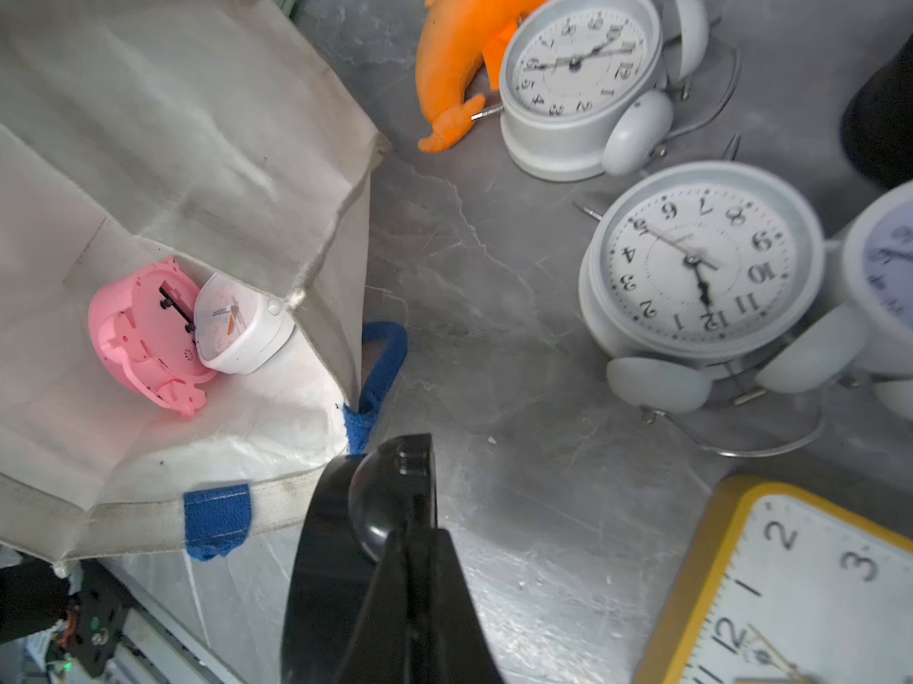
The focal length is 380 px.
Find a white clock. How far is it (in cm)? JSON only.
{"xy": [239, 332], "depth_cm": 32.3}
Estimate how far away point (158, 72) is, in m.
0.169
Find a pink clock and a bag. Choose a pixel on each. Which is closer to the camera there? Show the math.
Pink clock: pixel (145, 337), depth: about 30.0 cm
Bag: pixel (80, 149), depth: about 14.0 cm
Depths: 14.0 < 30.0
Answer: bag
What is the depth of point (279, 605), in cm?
31.9
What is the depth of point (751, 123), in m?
0.244
